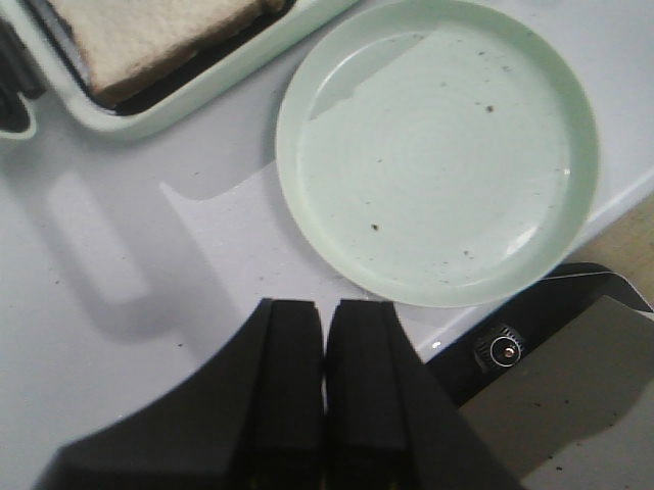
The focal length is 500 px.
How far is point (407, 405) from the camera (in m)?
0.079
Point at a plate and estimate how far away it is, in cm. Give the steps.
Location: (439, 152)
Opposite edges: (277, 153), (598, 153)
Apparent size = 598 - 277 = 321 px
Real size ≈ 18.5 cm
Distance = focal length × real size / apparent size = 500 × 18.5 / 321 = 28.8 cm
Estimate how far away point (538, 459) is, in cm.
62.0
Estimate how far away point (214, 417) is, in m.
0.071
